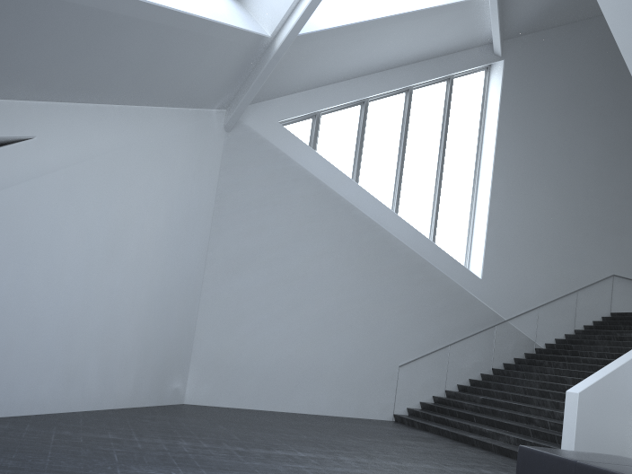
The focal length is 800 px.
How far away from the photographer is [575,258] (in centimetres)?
2216

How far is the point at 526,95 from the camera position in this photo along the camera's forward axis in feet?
70.2

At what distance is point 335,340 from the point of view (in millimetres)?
17673

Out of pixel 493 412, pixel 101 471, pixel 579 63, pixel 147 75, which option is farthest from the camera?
pixel 579 63

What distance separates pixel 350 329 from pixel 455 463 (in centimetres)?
649

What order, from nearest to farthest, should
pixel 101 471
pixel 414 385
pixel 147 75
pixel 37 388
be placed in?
pixel 101 471
pixel 37 388
pixel 147 75
pixel 414 385

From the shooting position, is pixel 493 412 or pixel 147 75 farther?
pixel 493 412

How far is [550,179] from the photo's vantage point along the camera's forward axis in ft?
71.3

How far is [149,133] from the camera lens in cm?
1339

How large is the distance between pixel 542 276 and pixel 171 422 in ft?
41.1

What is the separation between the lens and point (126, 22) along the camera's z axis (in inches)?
421

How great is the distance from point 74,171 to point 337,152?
838cm

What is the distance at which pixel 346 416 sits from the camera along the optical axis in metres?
17.7

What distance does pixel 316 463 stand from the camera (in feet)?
32.1

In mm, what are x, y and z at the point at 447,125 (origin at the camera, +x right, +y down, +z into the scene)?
(3388, -2876, 20461)

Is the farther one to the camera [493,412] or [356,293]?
[356,293]

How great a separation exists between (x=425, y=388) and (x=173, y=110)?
9124 millimetres

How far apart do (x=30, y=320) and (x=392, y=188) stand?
10792 millimetres

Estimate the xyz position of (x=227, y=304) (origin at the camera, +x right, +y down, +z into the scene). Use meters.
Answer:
(-1.81, 1.39, 16.29)

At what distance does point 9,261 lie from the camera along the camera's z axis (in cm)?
1014

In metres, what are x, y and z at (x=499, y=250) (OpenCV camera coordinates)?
(4.76, 0.36, 20.56)

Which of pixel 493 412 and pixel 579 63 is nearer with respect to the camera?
pixel 493 412

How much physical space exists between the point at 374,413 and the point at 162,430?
802 cm
